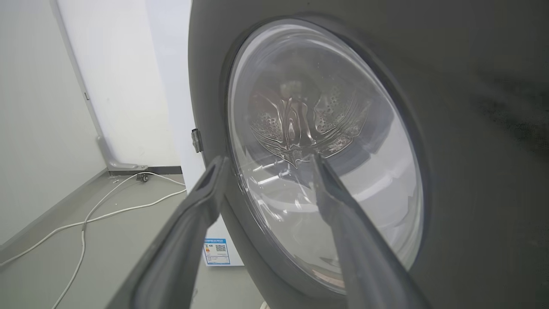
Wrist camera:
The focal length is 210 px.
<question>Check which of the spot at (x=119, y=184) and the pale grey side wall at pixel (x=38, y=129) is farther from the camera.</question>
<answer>the spot at (x=119, y=184)</answer>
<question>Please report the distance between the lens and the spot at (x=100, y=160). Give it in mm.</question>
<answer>roughly 1091 mm</answer>
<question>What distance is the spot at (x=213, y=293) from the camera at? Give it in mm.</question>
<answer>roughly 588 mm</answer>
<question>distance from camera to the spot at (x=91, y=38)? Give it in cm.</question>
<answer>roughly 87.7 cm</answer>
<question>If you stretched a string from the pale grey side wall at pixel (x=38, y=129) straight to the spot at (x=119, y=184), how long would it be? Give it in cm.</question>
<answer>roughly 44.1 cm</answer>
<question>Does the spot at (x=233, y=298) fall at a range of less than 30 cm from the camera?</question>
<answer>no</answer>
